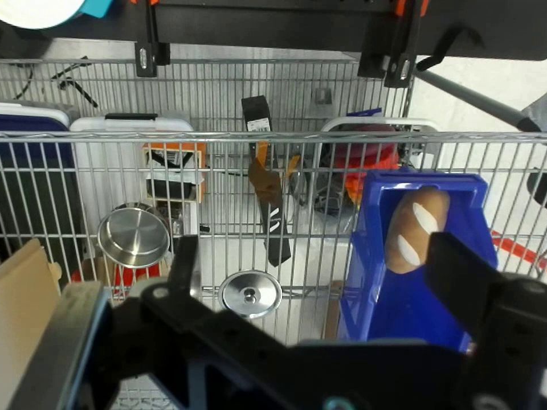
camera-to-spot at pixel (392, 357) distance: 95 mm
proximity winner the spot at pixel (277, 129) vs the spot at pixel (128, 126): the spot at pixel (128, 126)
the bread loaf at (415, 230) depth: 534 mm
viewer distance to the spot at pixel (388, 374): 89 mm
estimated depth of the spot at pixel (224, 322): 95 mm
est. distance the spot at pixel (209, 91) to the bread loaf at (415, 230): 815 mm
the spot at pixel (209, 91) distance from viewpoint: 1175 mm
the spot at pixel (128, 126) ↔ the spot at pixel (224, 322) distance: 994 mm
